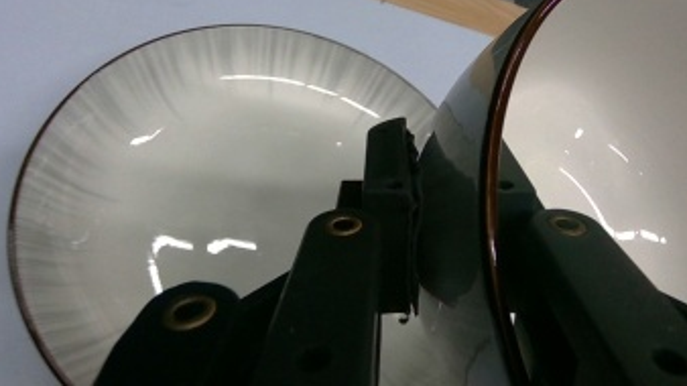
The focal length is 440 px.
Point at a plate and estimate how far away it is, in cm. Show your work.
Position in the image: (198, 147)
Edge pixels: (12, 272), (377, 63)
Span in the image = √((377 - 12)² + (272 - 63)²) = 421 px
True span ≈ 16.4 cm
Depth = focal length · true span / span in the image = 440 · 16.4 / 421 = 17.1 cm
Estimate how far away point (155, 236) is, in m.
0.162
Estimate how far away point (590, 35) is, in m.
0.143
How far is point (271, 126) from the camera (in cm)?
20.8
